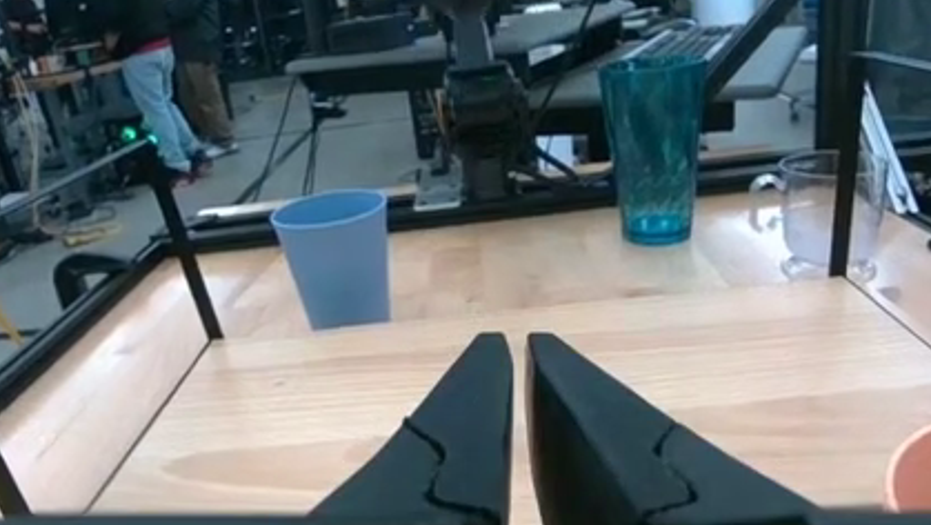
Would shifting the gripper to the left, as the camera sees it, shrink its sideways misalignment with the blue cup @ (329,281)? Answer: yes
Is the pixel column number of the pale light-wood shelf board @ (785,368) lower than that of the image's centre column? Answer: no
